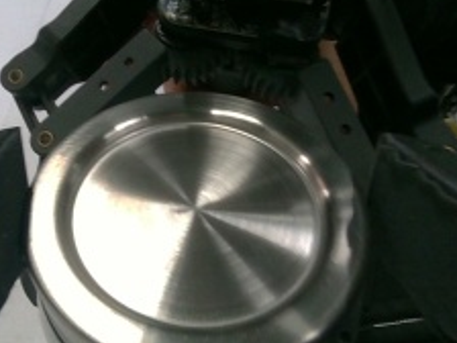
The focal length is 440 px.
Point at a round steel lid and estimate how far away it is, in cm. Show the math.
Position in the image: (196, 233)
Endpoints: (31, 250), (360, 250)
Size in pixels = 360 - 31 = 329 px
True size: about 6.4 cm
Distance = focal length * true size / size in pixels = 440 * 6.4 / 329 = 8.6 cm
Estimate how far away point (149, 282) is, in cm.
8.3
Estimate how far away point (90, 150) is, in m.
0.098
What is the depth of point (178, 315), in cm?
7.9
